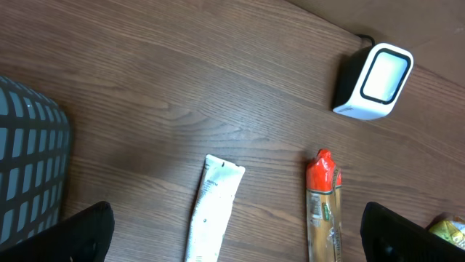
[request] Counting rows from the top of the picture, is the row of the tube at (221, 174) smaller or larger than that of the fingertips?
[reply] smaller
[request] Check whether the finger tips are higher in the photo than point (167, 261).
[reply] yes
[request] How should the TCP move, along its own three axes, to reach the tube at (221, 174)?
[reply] left 2.0cm; down 16.3cm; forward 25.0cm
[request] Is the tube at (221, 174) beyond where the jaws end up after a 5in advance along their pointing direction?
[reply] yes
